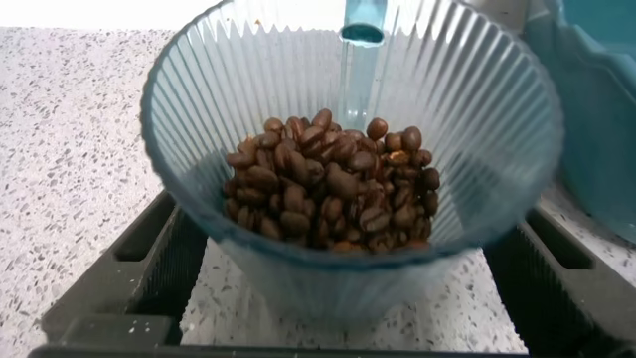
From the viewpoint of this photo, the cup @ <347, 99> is 157 mm away.
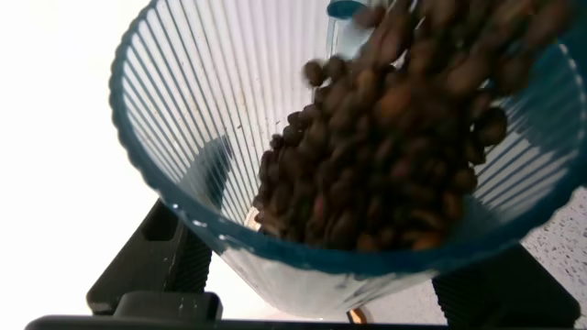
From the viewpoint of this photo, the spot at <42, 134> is 388 mm away.
